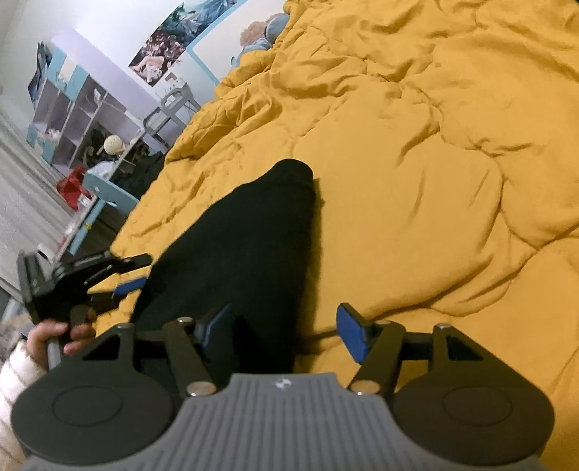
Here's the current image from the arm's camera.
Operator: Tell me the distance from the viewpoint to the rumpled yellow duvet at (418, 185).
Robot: 0.20 meters
